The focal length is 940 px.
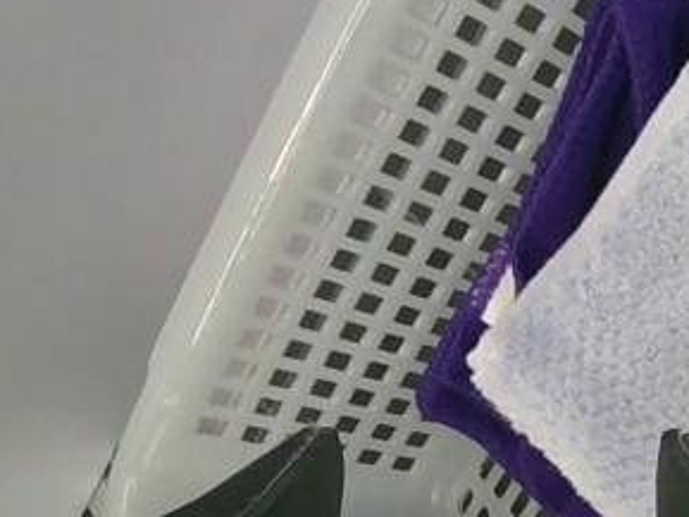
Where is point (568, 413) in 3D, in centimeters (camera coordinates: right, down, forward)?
(5.7, 4.0, 23.2)

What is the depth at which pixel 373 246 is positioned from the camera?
27.0 cm

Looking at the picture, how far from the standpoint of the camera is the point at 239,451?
28.9 cm

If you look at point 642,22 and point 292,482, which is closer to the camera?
point 292,482

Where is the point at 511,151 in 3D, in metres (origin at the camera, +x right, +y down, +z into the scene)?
(0.048, -0.031, 0.268)

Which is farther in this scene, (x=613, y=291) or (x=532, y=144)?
(x=532, y=144)

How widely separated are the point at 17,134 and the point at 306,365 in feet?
0.526

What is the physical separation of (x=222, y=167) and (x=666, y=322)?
0.809ft

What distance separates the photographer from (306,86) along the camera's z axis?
0.807 feet

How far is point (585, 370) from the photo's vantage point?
0.232m

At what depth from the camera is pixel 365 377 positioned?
29.3 centimetres

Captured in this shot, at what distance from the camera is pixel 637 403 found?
221 millimetres

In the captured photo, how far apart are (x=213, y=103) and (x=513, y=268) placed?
0.189 meters

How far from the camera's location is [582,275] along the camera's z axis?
23.6cm

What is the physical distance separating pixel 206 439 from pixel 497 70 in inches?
5.33

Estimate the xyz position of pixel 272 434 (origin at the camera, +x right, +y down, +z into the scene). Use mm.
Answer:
(-21, 54, 291)

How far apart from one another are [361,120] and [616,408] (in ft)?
0.328

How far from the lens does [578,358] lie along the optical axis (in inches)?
9.19

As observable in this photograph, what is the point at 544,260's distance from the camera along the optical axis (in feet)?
0.842

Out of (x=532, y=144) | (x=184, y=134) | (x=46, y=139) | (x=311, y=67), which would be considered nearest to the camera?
(x=311, y=67)

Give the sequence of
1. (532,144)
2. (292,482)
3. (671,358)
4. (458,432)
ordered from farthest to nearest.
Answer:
(458,432) → (532,144) → (671,358) → (292,482)

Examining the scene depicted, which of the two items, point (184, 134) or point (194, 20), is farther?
point (184, 134)
